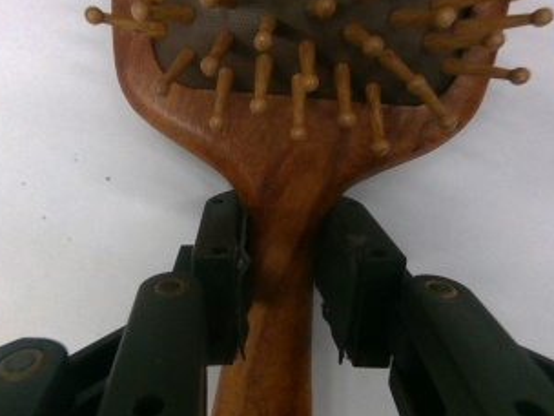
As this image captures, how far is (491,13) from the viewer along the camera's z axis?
0.229 feet

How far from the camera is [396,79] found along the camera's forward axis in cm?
7.0

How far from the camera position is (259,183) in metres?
0.077

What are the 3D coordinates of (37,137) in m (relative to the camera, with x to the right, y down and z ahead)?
(-0.062, -0.018, 0.096)

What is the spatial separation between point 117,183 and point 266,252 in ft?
0.154

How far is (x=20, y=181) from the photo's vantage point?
98mm

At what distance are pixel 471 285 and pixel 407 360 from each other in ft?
0.192

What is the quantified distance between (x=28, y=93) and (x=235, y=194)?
0.198 feet

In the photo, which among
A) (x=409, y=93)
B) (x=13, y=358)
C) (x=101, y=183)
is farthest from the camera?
(x=101, y=183)

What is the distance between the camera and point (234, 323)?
0.070 meters

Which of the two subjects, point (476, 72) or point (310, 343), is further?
point (310, 343)

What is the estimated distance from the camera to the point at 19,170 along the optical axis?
0.320 ft

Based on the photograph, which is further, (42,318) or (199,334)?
(42,318)

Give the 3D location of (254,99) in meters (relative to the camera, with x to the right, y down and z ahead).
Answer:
(-0.004, -0.018, 0.064)

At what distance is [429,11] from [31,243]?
106mm

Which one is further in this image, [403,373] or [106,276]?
[106,276]

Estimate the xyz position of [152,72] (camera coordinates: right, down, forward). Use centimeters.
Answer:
(-2.3, -2.5, 7.0)

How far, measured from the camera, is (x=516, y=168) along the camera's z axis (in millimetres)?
108

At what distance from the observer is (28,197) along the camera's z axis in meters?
0.099

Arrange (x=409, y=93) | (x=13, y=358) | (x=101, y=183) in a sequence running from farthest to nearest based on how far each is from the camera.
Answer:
1. (x=101, y=183)
2. (x=409, y=93)
3. (x=13, y=358)

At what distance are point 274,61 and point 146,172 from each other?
50 mm

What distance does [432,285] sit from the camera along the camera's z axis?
6.8 centimetres

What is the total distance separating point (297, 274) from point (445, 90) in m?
0.044
